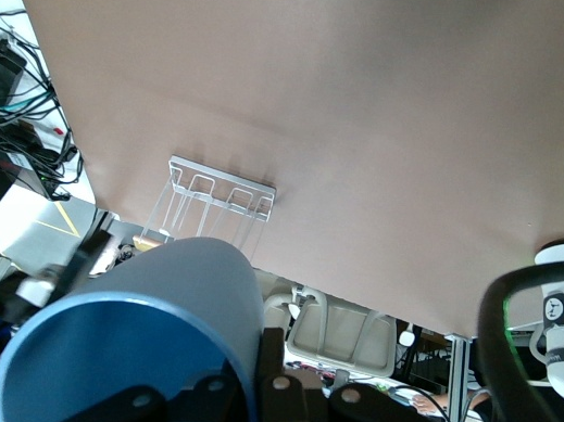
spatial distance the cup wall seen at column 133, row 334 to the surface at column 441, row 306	39.8 in
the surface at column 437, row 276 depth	36.4 in
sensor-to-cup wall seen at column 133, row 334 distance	7.4 in
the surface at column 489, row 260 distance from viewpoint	31.6 in
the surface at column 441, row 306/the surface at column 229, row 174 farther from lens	the surface at column 441, row 306
